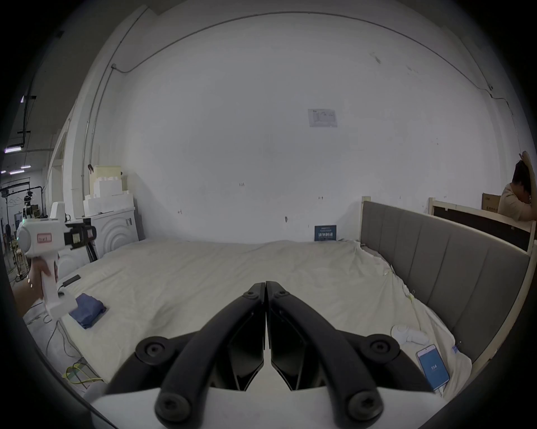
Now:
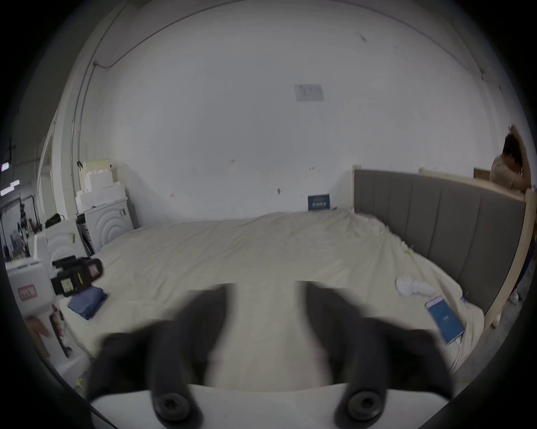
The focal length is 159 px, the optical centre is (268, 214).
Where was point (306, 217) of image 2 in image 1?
[312, 249]
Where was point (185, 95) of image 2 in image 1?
[199, 113]
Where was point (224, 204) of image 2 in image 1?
[231, 227]
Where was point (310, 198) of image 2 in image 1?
[316, 227]
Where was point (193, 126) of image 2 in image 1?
[205, 145]
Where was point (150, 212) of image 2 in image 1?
[156, 225]
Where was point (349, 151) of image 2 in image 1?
[359, 181]
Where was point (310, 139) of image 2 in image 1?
[321, 168]
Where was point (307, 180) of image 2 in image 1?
[316, 209]
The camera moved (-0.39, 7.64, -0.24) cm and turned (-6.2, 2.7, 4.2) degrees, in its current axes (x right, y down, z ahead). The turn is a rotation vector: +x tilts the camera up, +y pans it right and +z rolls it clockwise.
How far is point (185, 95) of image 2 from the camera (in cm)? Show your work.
Same point in image 1: (199, 113)
Lens distortion: too large to triangulate
Estimated depth ≈ 103.7 cm
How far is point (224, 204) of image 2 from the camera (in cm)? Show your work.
Same point in image 1: (231, 227)
Lens distortion: small
Without the rotation = (231, 227) rotated by (6.2, -2.7, -4.2) degrees = (224, 213)
Disparity in y = 213 - 204 = 9 px, too small to triangulate
Estimated depth ≈ 129.0 cm
